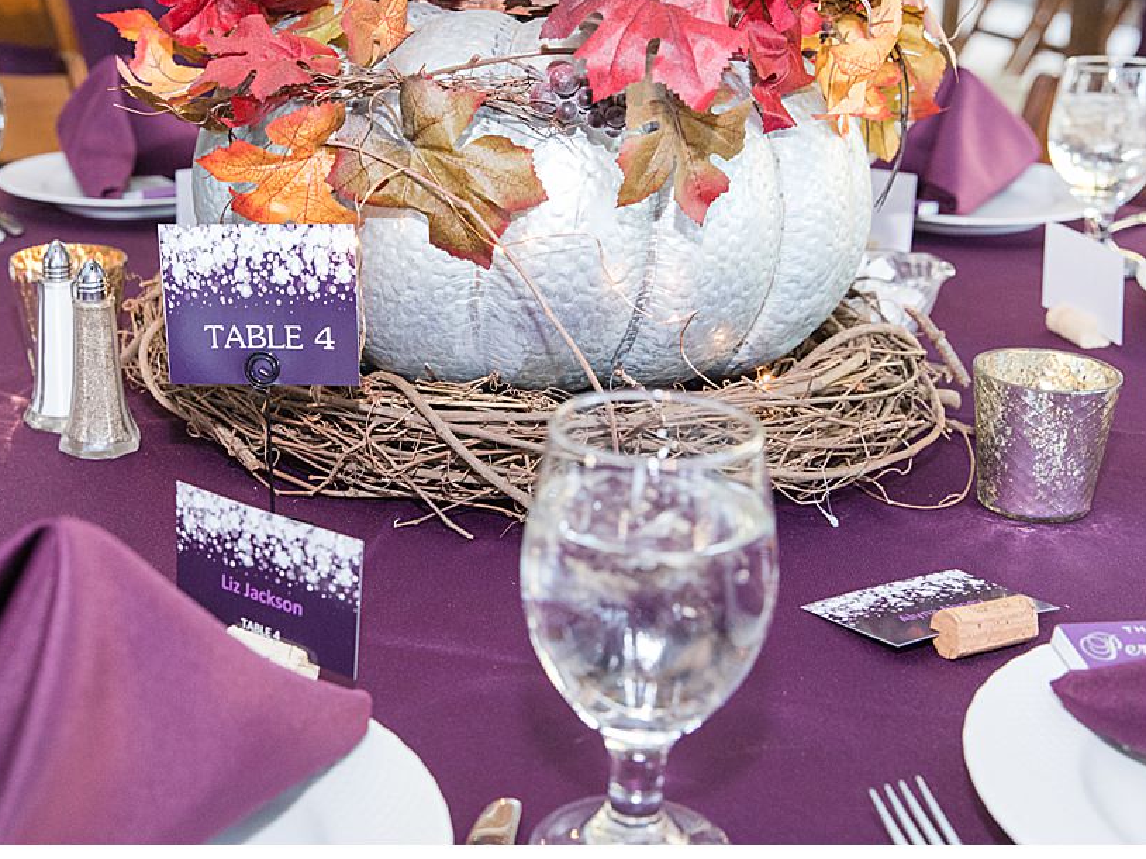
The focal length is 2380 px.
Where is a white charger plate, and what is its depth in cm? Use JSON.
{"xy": [287, 818], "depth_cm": 92.3}
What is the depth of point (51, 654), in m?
0.88
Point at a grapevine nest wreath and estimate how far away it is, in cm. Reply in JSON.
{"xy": [501, 423], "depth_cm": 116.9}
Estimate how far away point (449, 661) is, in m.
1.05
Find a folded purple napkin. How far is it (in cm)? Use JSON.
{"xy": [72, 713], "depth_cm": 87.7}
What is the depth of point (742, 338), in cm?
124.0
